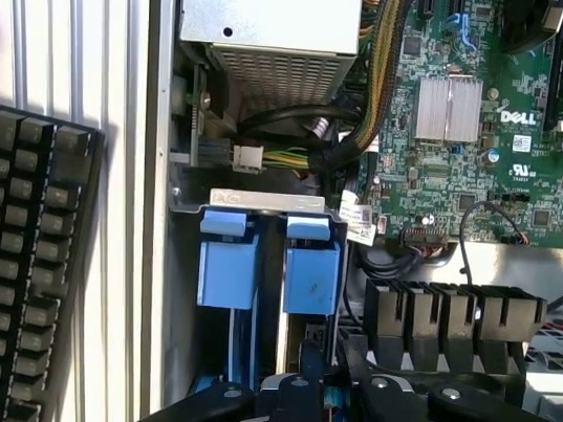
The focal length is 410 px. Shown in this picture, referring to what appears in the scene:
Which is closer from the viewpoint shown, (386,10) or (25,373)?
(386,10)

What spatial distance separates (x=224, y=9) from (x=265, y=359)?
161mm

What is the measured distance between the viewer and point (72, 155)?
0.29 metres

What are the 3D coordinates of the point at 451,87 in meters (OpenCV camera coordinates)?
(0.118, -0.086, 0.284)

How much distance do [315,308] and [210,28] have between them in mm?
111

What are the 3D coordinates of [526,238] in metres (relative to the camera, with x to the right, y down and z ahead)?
(0.182, 0.020, 0.295)

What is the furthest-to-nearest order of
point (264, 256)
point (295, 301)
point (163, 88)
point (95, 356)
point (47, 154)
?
1. point (95, 356)
2. point (47, 154)
3. point (264, 256)
4. point (295, 301)
5. point (163, 88)

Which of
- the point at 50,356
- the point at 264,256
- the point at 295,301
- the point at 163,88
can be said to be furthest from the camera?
the point at 50,356

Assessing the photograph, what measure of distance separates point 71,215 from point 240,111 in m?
0.15

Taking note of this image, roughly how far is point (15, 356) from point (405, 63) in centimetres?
35.2

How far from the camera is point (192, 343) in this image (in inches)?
8.72

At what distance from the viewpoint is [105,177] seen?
0.32 m

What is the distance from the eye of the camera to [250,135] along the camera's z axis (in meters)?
0.24

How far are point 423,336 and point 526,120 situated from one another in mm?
180

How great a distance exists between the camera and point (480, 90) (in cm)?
28.4

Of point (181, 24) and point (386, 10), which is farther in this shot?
point (386, 10)

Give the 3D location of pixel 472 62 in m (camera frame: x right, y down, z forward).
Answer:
(0.135, -0.106, 0.289)

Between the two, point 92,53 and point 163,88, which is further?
point 92,53

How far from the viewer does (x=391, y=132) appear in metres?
0.29

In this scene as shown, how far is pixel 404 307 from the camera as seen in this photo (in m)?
0.23

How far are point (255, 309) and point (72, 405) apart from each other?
0.24 meters

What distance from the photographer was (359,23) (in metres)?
0.15

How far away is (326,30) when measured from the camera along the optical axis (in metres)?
0.15
